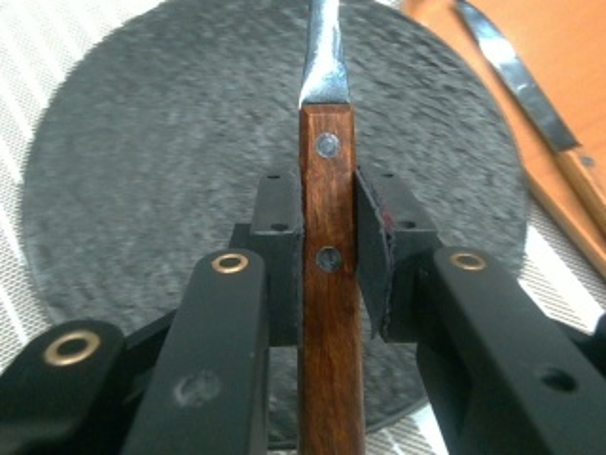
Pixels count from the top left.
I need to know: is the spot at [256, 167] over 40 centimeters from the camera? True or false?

false

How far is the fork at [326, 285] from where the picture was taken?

10.2 centimeters

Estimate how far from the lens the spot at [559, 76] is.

23.0 centimeters

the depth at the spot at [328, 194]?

10.8 centimeters

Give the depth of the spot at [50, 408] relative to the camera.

5.2 centimeters

